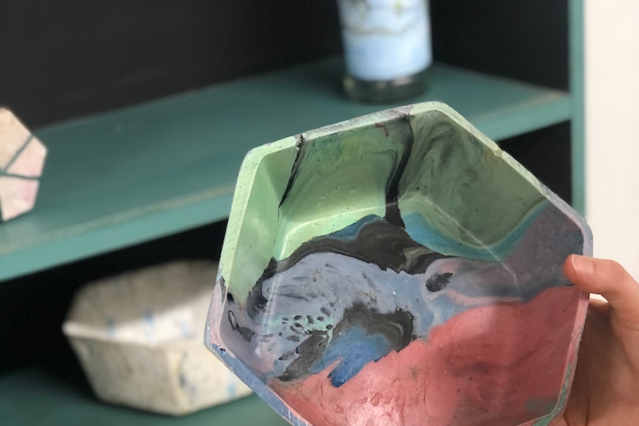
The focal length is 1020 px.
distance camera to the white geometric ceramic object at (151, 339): 82.9 cm
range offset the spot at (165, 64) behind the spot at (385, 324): 24.1 cm
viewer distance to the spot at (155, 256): 90.0 cm
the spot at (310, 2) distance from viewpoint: 88.1 cm
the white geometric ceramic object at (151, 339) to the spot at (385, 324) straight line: 28.8 cm
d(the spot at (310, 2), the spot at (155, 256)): 26.0 cm
